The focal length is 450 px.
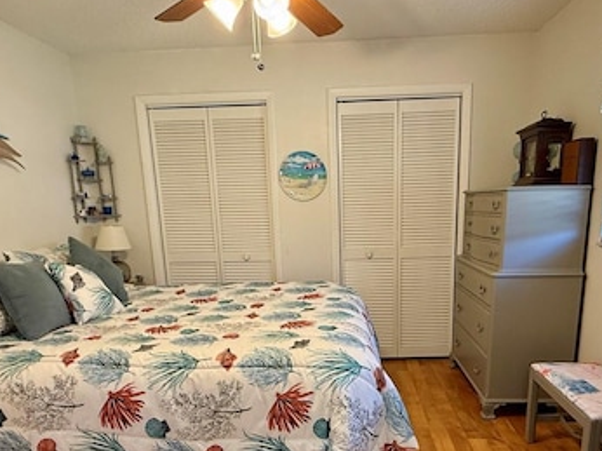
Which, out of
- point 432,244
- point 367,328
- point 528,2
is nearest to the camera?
point 367,328

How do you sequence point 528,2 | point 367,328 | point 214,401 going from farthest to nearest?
point 528,2 → point 367,328 → point 214,401

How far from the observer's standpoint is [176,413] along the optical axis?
161 cm

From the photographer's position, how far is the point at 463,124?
343cm

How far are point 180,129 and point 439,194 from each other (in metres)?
2.04

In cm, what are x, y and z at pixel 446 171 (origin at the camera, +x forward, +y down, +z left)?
(347, -38, -111)

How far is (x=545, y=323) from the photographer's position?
2.48 meters

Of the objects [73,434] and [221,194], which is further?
[221,194]

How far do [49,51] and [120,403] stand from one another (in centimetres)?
286

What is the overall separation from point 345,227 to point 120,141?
1.85 metres

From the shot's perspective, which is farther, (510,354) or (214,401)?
(510,354)

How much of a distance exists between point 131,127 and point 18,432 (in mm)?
2558

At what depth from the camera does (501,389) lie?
252 centimetres

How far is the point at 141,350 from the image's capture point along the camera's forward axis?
180 cm

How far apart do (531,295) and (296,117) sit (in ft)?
6.86

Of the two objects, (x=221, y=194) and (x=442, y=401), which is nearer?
(x=442, y=401)

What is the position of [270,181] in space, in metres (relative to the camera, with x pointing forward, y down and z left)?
(3.61, -0.30, 0.22)

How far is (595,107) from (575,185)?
0.42m

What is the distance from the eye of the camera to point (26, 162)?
320cm

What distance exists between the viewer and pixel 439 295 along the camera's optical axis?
3.51 m

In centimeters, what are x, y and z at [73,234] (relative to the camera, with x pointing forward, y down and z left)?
(361, 11, 171)

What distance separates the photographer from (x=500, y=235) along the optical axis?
2.55 meters

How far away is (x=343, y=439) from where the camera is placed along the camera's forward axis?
1.52m
